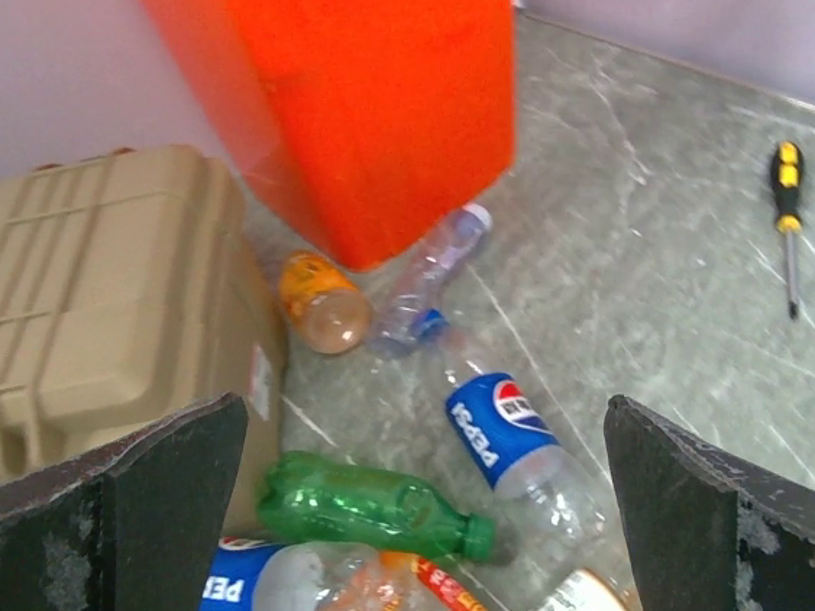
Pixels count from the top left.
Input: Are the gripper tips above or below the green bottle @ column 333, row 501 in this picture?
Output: above
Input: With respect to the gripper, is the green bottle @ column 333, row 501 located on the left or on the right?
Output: left
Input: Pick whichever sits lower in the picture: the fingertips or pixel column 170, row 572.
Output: pixel column 170, row 572
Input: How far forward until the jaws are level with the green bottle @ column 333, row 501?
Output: 9.3 centimeters
